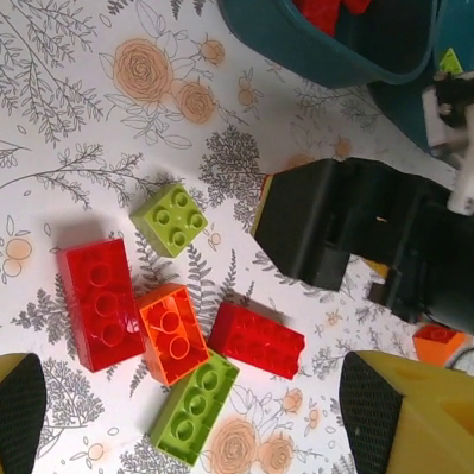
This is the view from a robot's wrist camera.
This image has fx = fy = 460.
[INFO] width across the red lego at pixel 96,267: 0.034 m
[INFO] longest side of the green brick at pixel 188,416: 0.064 m
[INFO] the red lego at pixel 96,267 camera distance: 0.239 m
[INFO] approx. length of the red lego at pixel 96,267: 0.064 m
